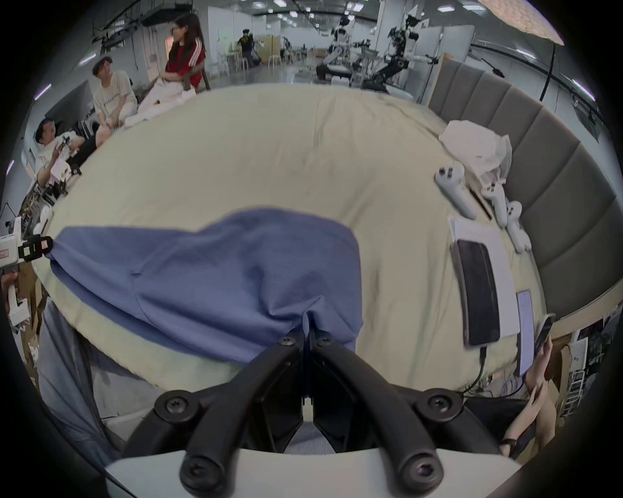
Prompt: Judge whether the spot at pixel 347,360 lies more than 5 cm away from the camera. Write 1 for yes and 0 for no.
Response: 1

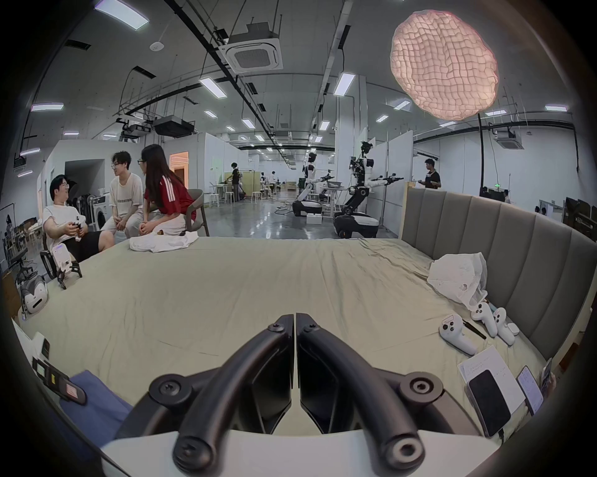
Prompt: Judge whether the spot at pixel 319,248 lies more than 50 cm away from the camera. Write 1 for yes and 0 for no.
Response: 1

